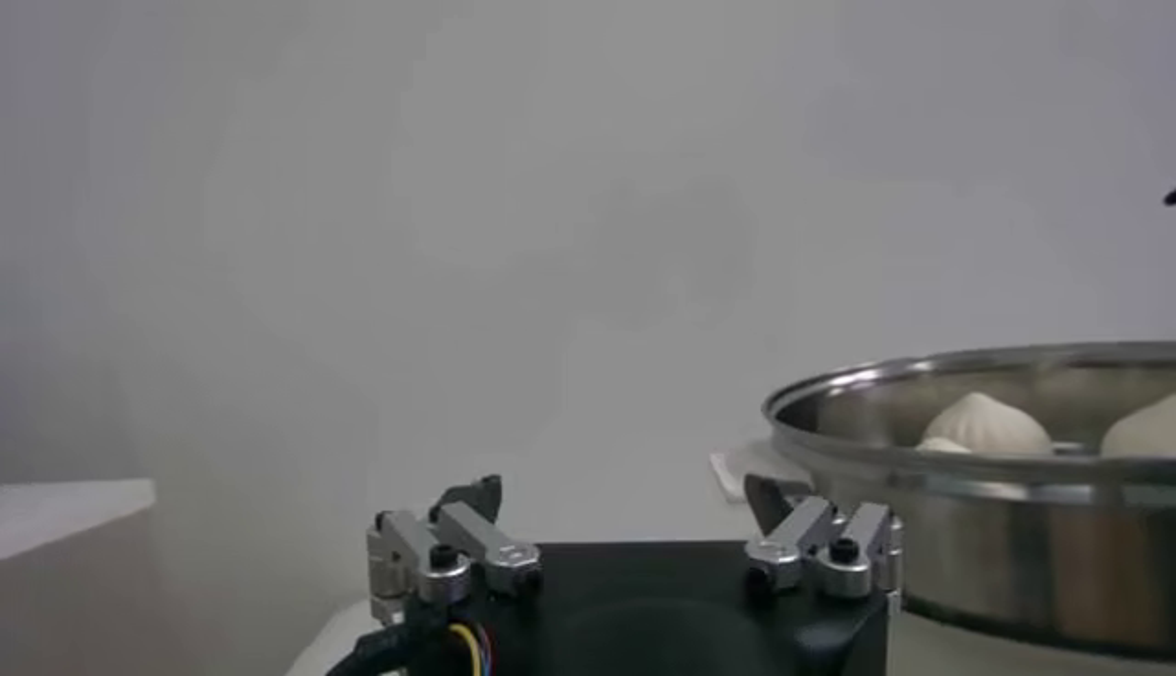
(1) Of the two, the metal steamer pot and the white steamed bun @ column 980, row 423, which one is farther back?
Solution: white steamed bun
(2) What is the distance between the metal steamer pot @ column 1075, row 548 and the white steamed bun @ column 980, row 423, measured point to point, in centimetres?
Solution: 19.7
